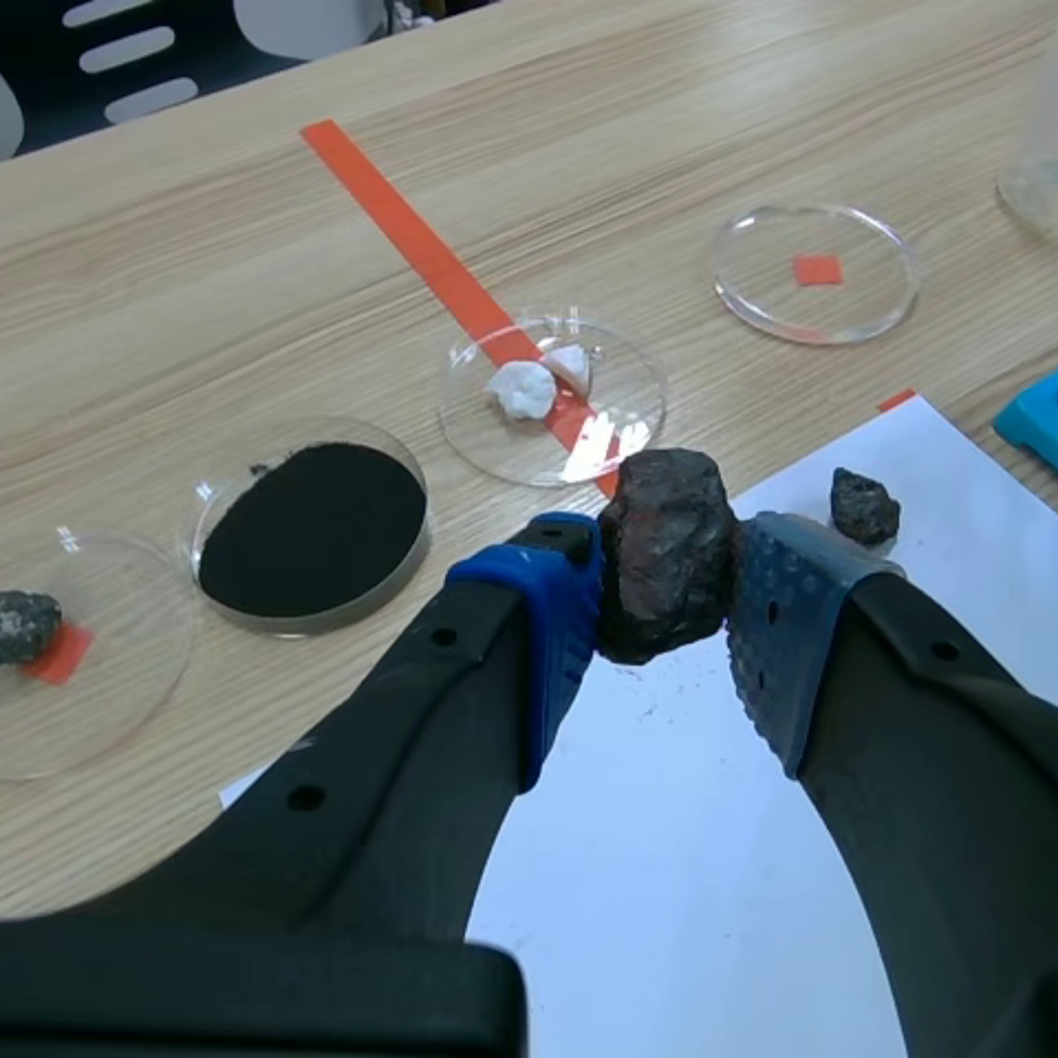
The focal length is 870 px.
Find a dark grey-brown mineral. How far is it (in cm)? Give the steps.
Location: (666, 523)
Edges: (667, 450), (667, 649)
Apparent size = 649 - 450 = 199 px
Physical size ≈ 3.3 cm
Distance = focal length · physical size / apparent size = 870 · 3.3 / 199 = 14.4 cm
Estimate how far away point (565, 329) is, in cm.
35.9
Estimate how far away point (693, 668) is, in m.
0.273
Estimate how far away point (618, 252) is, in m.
0.388
